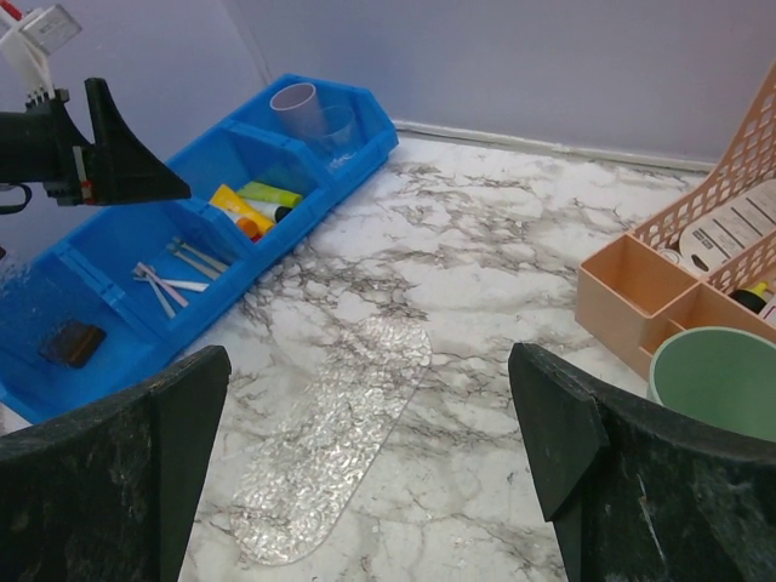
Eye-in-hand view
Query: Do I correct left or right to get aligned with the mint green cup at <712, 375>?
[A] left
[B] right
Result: B
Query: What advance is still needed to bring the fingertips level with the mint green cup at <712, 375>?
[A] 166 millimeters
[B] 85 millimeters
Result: B
